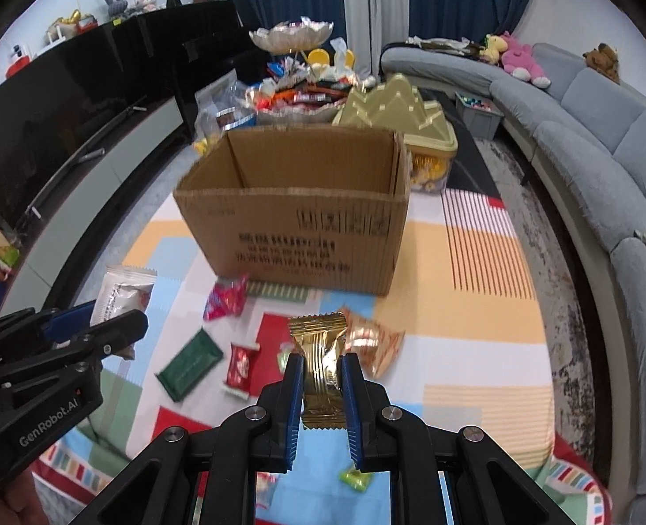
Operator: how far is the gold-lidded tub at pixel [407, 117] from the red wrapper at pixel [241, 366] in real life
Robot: About 16.0 inches, straight-line.
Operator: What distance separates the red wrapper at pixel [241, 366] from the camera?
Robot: Depth: 10.5 inches.
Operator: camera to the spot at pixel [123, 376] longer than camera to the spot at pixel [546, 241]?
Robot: no
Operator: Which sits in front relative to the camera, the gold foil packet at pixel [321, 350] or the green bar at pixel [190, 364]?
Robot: The gold foil packet is in front.
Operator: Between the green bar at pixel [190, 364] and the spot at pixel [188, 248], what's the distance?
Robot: Somewhere around 8.0 inches.
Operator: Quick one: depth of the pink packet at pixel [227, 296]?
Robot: It's 12.0 inches away.
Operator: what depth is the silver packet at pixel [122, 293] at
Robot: Maybe 5.1 inches.
